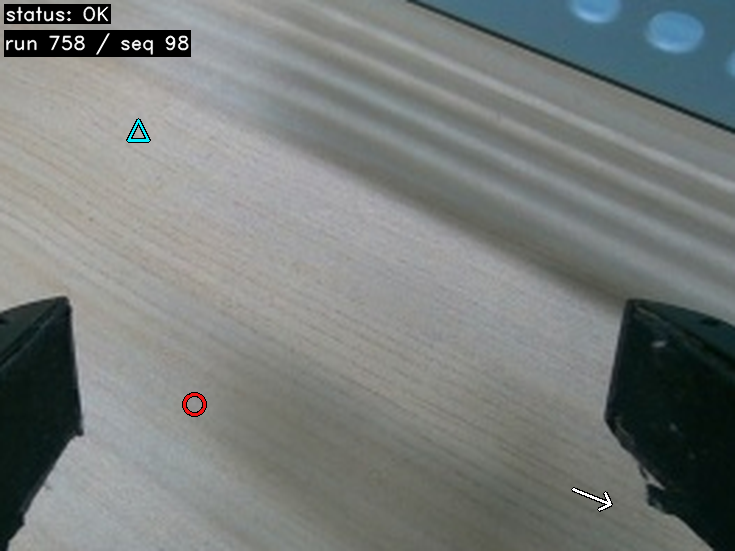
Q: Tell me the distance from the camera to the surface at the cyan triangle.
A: Approx. 0.144 m.
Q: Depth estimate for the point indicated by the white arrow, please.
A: Approx. 0.120 m.
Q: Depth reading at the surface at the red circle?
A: Approx. 0.126 m.
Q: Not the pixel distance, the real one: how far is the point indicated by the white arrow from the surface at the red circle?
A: Approx. 0.084 m.
